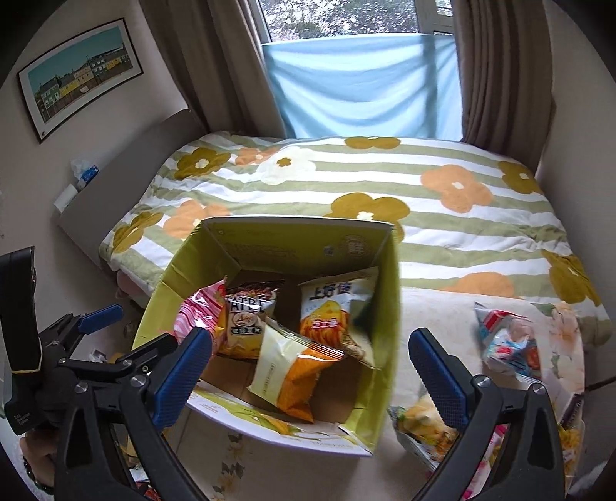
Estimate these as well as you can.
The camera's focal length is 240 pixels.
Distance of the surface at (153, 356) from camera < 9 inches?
yes
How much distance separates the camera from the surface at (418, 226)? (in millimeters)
616 millimeters
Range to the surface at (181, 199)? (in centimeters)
85.5 centimeters
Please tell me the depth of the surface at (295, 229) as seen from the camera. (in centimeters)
30.2 centimeters
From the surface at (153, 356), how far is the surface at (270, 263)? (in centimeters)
26.7 centimeters
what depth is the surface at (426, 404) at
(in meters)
0.183 meters
